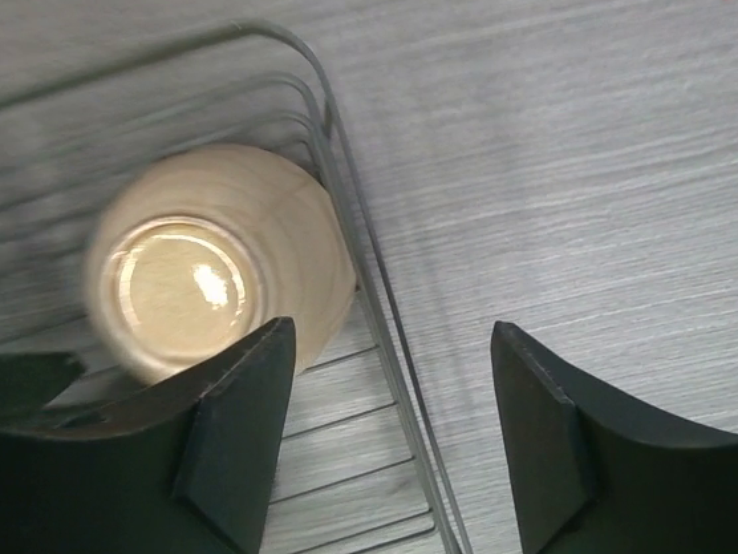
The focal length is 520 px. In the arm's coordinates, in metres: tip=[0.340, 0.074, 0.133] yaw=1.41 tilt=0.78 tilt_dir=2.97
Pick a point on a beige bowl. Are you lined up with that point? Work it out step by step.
Beige bowl: at (213, 266)
Spot straight below the gripper: (392, 283)
Gap right in the image ≈ -0.062 m
Gap up in the image ≈ 0.016 m
Image right, in the arm's axes = (cos(yaw), sin(yaw)) = (cos(1.41), sin(1.41)) = (0.160, 0.987)
Image up, in the arm's axes = (-sin(yaw), cos(yaw)) = (-0.987, 0.160)
Move = gap right × image right + gap up × image up = -0.062 × (0.160, 0.987) + 0.016 × (-0.987, 0.160) = (-0.026, -0.059) m
Target = tip + move = (0.340, 0.074) + (-0.026, -0.059) = (0.314, 0.015) m
Length of the move = √((-0.026)² + (-0.059)²) = 0.064 m
Lined up (within 0.02 m)? 0.064 ≥ 0.02, so no
